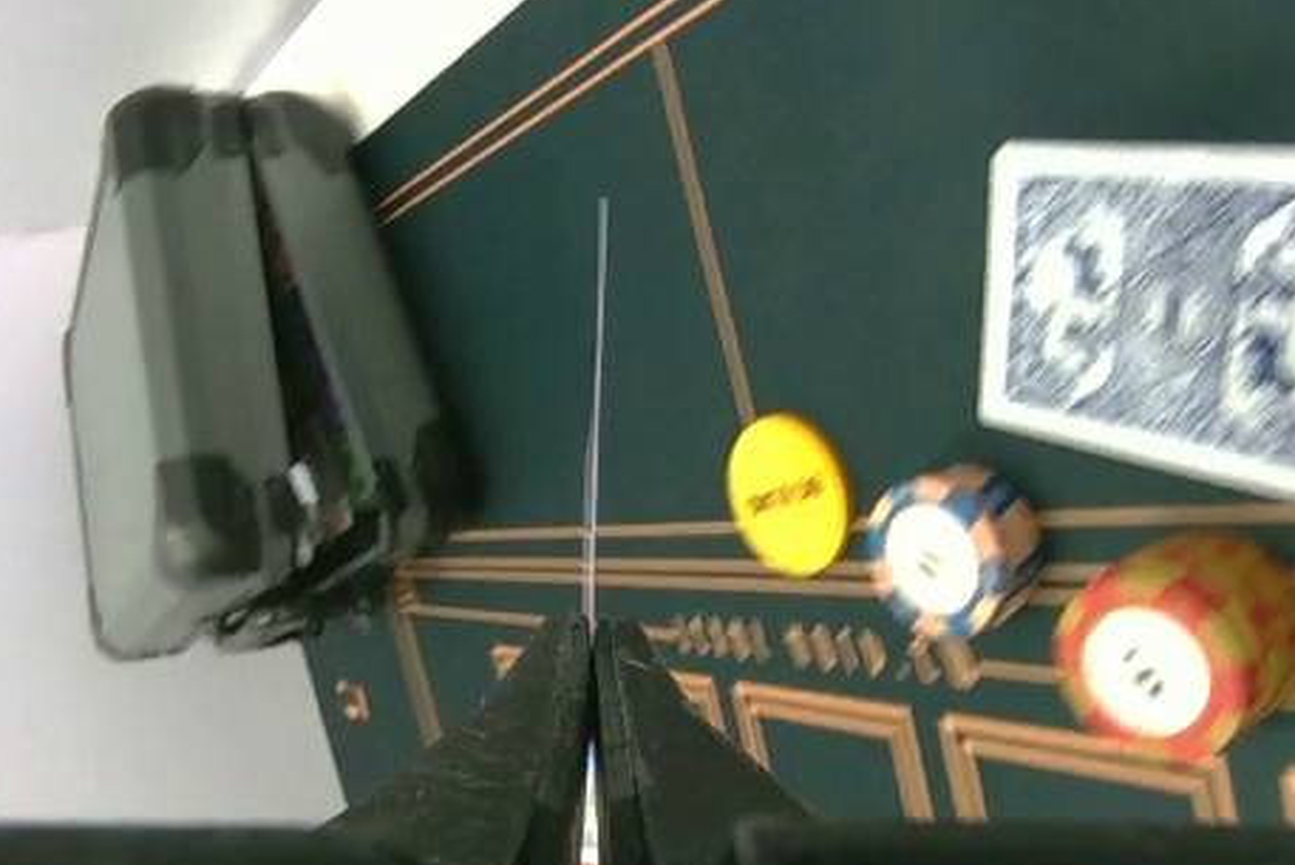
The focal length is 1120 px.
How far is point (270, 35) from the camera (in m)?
0.524
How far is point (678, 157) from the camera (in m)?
0.333
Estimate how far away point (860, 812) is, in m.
0.345
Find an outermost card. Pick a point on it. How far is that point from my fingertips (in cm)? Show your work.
Where the fingertips would meet: at (592, 636), depth ≈ 14.9 cm
Outermost card: at (1208, 307), depth ≈ 21.6 cm
Forward = object depth − fingertip depth = 21.6 − 14.9 = 6.7 cm
Right of the fingertips ≈ 11.9 cm
Down from the fingertips ≈ -5.5 cm
Total distance = √(forward² + right² + down²) = √(6.7² + 11.9² + (-5.5)²) = 14.7 cm
